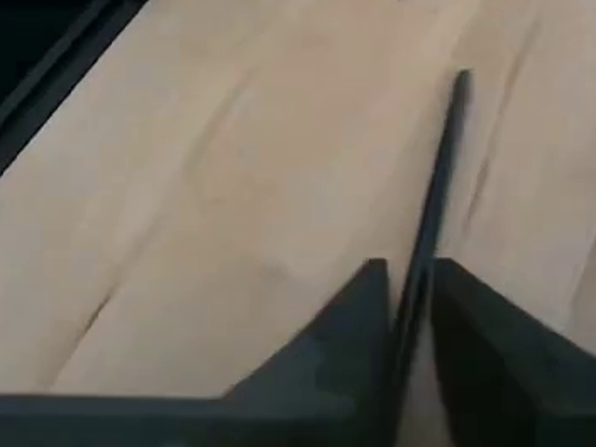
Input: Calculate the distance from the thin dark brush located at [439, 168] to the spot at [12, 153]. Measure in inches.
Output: ~3.7 inches
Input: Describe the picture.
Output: A blurry close-up shows dark gripper fingers around a thin dark stick-like object over a pale wooden surface, with something black in the top left corner.
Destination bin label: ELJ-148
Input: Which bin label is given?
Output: ELJ-148
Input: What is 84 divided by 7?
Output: 84 divided by 7 is 12.
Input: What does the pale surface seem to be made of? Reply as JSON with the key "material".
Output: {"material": "wood"}
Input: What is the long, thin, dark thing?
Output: It is a slim, dark, stick-like object, perhaps a handle, though its exact identity isn't clear.
